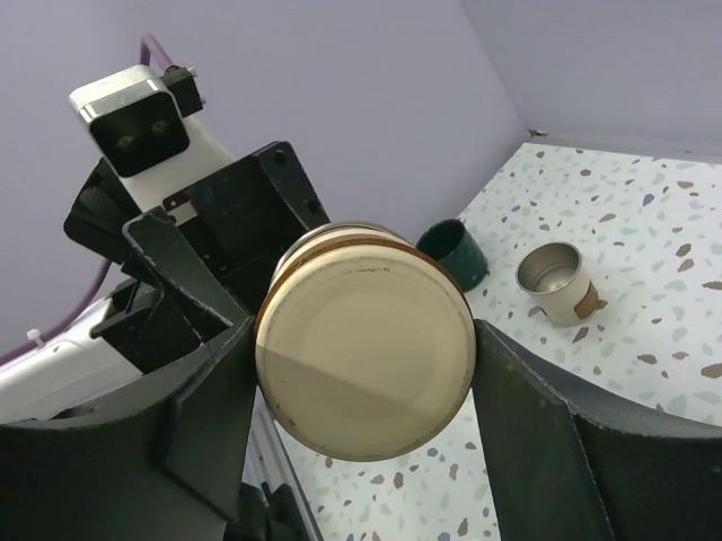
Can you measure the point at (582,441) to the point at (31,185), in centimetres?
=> ~70.4 centimetres
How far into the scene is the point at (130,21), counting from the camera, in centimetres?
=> Depth: 55.5 centimetres.
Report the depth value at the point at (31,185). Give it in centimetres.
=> Its depth is about 57.0 centimetres.
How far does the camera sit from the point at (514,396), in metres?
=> I'd say 0.102 metres.
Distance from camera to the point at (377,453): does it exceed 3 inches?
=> Yes
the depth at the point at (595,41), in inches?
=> Roughly 23.4 inches from the viewpoint.
